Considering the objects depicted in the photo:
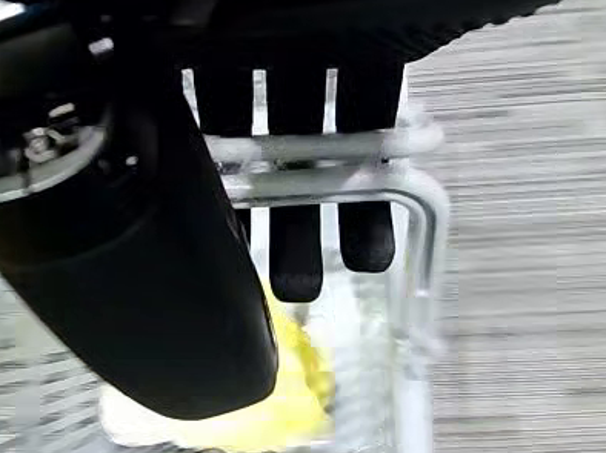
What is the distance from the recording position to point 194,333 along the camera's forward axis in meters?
0.08

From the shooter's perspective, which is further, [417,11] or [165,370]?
[165,370]

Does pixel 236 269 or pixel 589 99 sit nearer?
pixel 236 269

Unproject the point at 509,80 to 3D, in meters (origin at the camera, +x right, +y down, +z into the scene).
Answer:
(0.340, -0.244, 0.803)

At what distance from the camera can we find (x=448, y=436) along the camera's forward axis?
57.0 cm

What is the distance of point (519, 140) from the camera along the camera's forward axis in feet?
2.47

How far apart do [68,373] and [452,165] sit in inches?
23.75

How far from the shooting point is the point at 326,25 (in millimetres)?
59

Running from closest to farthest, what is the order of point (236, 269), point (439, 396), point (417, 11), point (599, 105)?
1. point (417, 11)
2. point (236, 269)
3. point (439, 396)
4. point (599, 105)

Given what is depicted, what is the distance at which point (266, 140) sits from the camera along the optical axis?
0.11m

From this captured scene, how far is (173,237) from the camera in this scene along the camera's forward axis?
6.4 cm

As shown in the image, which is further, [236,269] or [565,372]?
[565,372]

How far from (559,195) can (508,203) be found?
0.07m

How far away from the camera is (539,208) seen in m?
0.70

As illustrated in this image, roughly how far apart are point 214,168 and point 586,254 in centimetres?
71.1

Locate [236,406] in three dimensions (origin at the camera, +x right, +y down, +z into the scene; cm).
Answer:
(-1.5, 4.1, 10.6)

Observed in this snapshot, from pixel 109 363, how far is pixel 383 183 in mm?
76

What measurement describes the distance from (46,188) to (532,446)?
642mm

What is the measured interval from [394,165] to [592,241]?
66.6 centimetres

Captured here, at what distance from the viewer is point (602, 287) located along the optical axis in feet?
2.11

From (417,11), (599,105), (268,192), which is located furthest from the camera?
(599,105)

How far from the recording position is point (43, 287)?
6.1 centimetres

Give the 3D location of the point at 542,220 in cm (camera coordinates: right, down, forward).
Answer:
(33.3, -1.0, 69.0)
